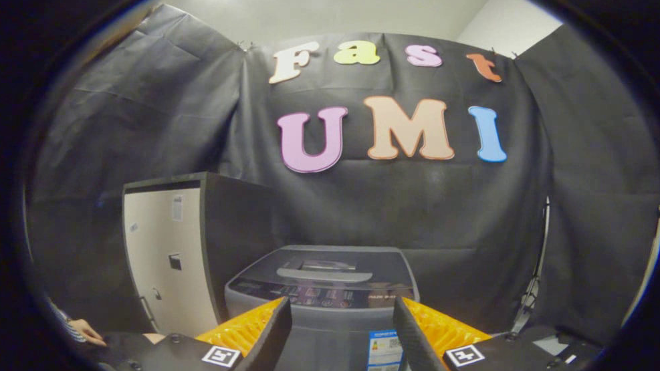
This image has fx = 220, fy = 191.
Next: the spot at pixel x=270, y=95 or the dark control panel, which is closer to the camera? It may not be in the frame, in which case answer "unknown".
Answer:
The dark control panel sits closer.
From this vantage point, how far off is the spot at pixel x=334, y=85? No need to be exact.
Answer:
Maybe 94 centimeters.
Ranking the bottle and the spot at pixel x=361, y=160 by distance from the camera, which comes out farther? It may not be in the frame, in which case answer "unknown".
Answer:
unknown
